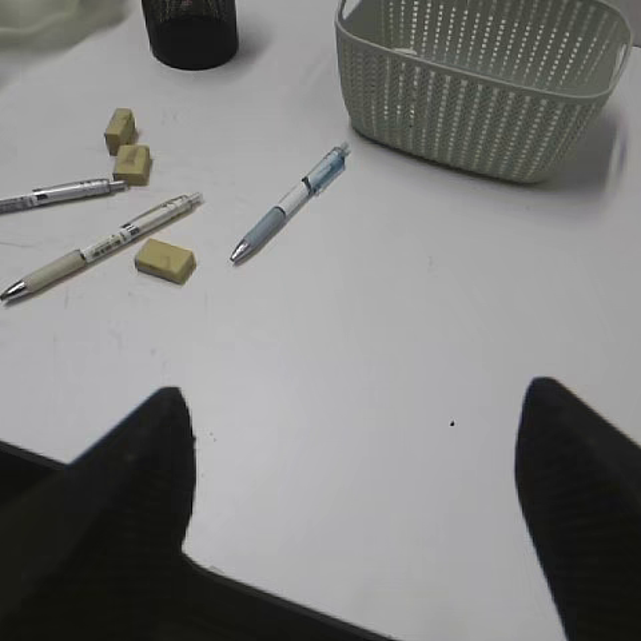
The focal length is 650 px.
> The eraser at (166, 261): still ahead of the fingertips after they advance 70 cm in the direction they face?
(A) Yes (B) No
(B) No
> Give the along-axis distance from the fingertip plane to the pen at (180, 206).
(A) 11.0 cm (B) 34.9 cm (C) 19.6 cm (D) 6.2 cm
(B) 34.9 cm
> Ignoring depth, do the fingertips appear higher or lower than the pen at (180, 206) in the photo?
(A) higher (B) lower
(B) lower
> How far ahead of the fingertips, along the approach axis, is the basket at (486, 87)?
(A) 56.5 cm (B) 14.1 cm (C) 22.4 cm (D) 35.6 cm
(D) 35.6 cm
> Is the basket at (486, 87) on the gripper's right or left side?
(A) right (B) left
(A) right
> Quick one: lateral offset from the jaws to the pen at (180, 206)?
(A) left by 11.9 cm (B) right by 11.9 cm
(A) left by 11.9 cm
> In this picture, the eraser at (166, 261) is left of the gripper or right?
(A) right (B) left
(B) left
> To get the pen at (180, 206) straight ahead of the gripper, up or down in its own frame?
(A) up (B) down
(B) down
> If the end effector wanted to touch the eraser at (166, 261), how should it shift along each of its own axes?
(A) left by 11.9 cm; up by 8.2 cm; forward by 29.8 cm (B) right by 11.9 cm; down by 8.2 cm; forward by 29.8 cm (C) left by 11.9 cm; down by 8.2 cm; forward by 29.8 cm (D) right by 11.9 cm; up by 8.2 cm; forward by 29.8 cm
(C) left by 11.9 cm; down by 8.2 cm; forward by 29.8 cm
